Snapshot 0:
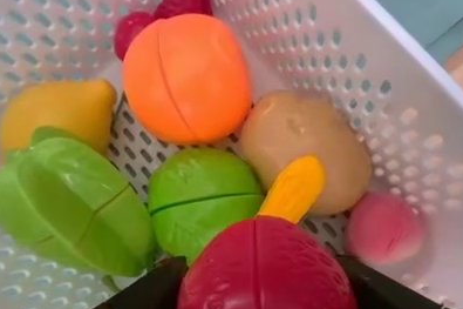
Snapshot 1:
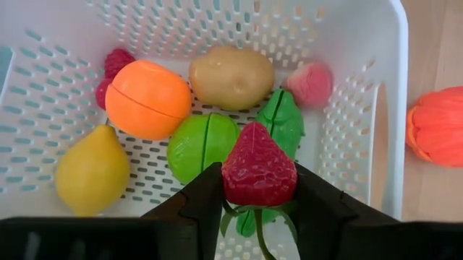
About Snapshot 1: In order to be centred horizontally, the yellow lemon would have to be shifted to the right.
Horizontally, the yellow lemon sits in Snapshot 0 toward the left.
